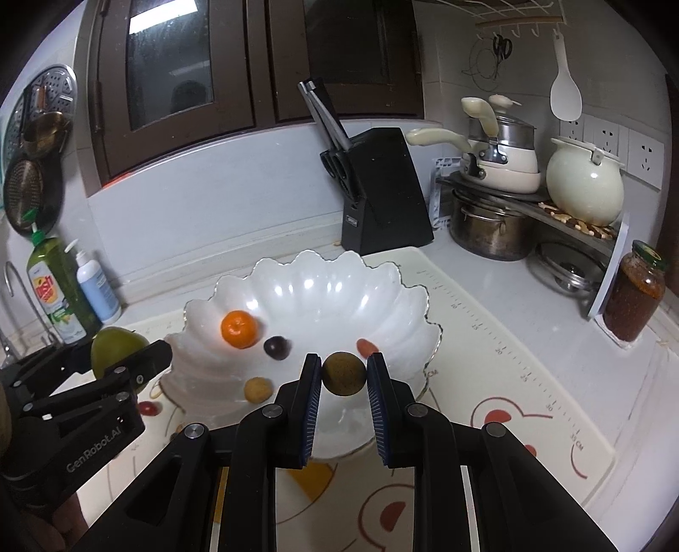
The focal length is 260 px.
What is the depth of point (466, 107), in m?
0.25
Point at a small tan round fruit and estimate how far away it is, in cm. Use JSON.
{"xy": [343, 374], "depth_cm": 11.6}
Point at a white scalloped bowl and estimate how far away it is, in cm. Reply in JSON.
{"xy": [314, 301], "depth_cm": 35.6}
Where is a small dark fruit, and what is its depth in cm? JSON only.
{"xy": [276, 345], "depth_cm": 28.2}
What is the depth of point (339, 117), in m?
0.48
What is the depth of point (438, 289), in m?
0.39
